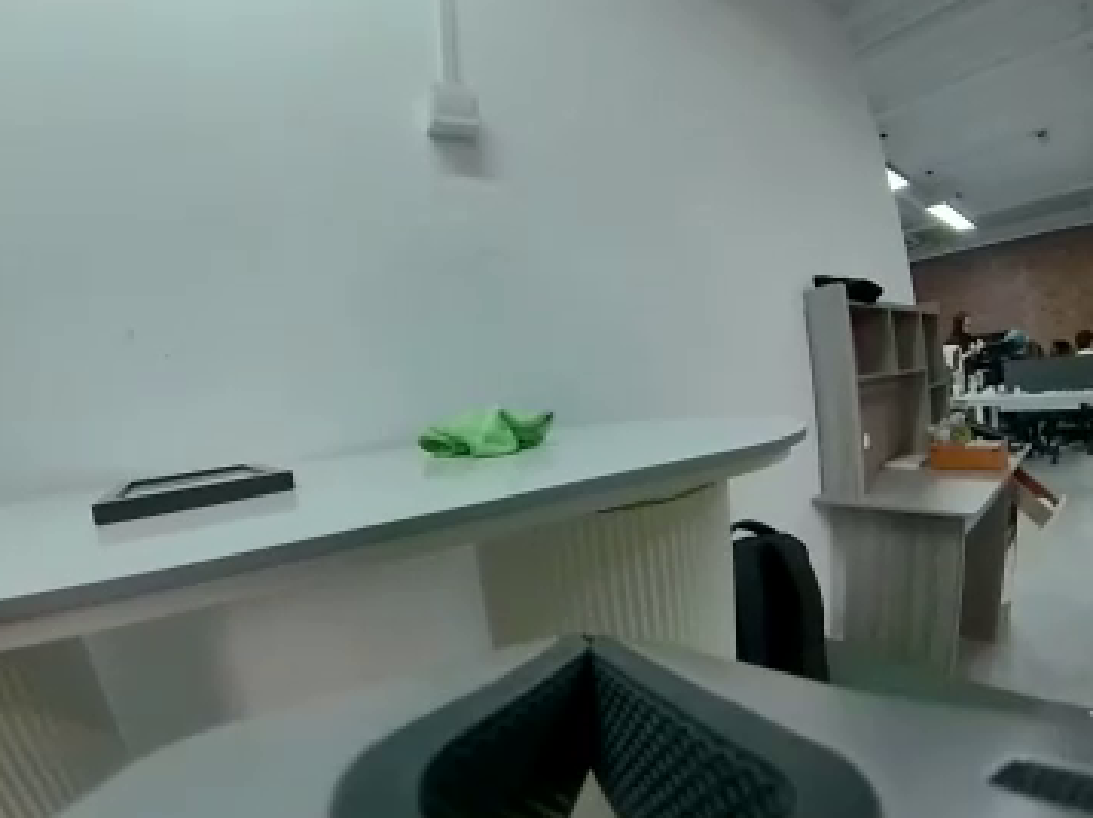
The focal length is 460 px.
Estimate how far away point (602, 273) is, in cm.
87.1
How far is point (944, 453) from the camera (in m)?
1.278
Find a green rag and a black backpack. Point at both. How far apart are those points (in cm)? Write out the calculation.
Green rag: at (477, 434), depth ≈ 43.4 cm
Black backpack: at (777, 593), depth ≈ 81.2 cm
Difference in the image plane ≈ 57.8 cm
Depth difference = 81.2 - 43.4 = 37.8 cm
Straight-line distance = √(difference in the image plane² + depth difference²) = √(57.8² + 37.8²) = 69.1 cm
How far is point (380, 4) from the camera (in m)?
0.653
